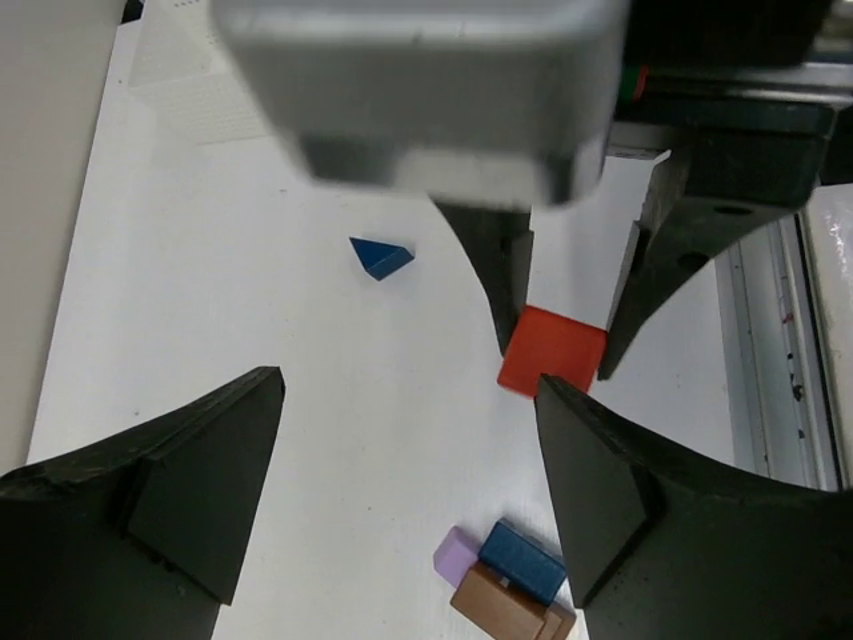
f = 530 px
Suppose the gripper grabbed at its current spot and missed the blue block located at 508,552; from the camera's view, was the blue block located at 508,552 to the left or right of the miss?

Right.

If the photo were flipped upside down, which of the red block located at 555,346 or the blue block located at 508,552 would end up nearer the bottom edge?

The red block.

